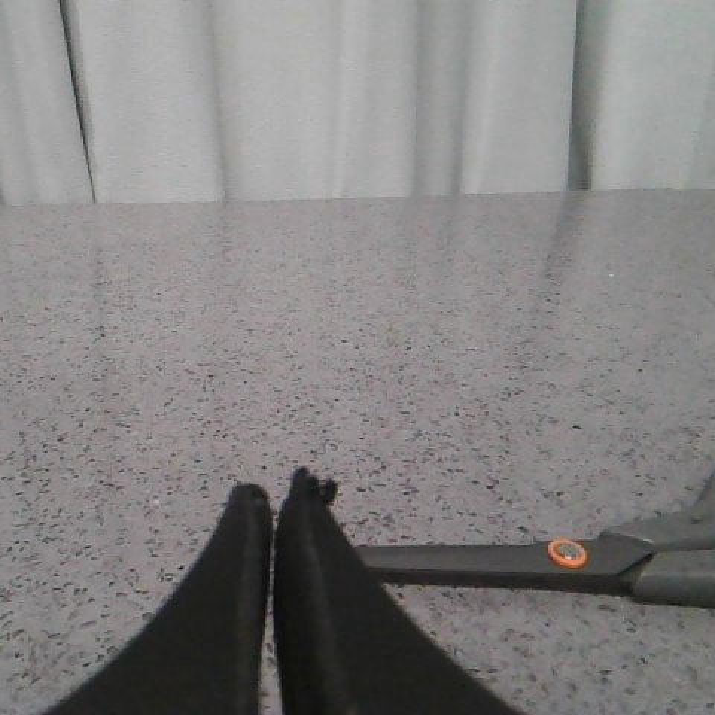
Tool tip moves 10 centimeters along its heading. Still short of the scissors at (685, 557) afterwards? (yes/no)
no
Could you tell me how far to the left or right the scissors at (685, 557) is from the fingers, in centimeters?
12.0 centimeters right
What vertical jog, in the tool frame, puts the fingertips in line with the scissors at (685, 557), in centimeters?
6.5 centimeters down
